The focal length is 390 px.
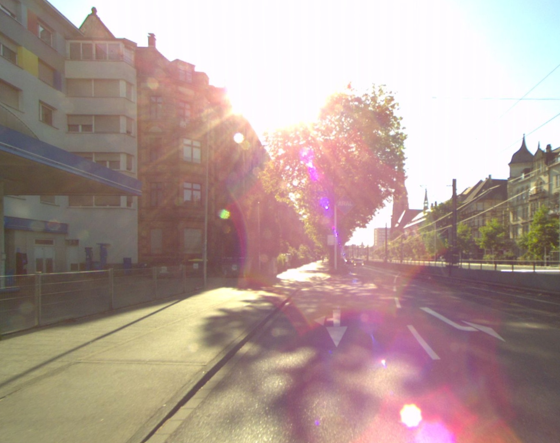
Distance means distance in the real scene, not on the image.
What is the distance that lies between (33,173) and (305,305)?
33.1 ft

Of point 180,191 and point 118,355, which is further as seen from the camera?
point 180,191

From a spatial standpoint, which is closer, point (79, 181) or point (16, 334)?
point (16, 334)

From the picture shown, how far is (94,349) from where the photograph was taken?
7088 mm

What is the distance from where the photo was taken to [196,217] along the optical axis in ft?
108

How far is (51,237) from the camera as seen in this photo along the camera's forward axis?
31.4 m

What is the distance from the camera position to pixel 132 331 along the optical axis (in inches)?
341

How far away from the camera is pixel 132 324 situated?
9.44m

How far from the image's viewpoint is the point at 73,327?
8.94 meters

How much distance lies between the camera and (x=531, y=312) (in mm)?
9616

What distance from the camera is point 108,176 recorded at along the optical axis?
1711cm

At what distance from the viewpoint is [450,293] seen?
607 inches

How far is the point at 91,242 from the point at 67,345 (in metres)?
27.1

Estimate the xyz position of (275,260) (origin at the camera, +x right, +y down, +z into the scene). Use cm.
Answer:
(-10, 330, 3233)

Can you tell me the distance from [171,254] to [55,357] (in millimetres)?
26896

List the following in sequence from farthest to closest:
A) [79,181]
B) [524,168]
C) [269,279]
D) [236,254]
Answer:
1. [524,168]
2. [236,254]
3. [269,279]
4. [79,181]

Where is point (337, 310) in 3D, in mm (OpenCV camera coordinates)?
(1883, 2812, 11959)

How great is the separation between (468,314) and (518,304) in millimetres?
3102

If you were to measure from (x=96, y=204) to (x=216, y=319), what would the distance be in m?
25.8

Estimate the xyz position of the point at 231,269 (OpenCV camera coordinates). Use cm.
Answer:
(-317, 356, 2869)

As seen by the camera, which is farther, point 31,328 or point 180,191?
point 180,191

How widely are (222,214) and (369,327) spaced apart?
2616cm

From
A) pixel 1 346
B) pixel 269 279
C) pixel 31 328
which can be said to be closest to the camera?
pixel 1 346
